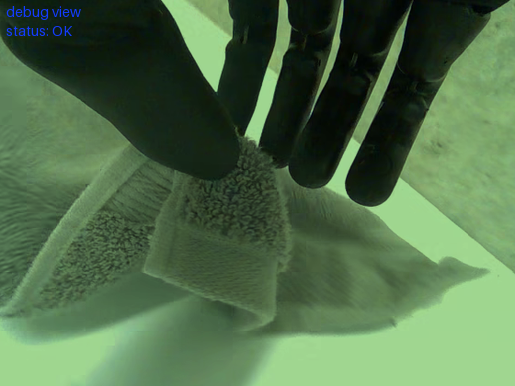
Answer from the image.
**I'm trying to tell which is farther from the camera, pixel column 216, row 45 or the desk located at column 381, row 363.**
pixel column 216, row 45

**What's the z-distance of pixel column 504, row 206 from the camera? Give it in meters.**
roughly 0.518 m

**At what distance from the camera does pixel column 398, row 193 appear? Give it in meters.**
roughly 0.547 m

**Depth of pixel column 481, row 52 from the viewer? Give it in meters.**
roughly 0.491 m

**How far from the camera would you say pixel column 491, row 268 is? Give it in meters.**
roughly 0.506 m

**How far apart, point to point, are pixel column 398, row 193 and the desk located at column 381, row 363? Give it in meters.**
roughly 0.278 m

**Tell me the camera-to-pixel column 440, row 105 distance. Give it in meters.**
roughly 0.535 m

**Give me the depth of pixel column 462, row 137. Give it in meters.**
roughly 0.529 m

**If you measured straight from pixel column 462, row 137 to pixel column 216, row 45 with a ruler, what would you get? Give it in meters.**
roughly 0.443 m

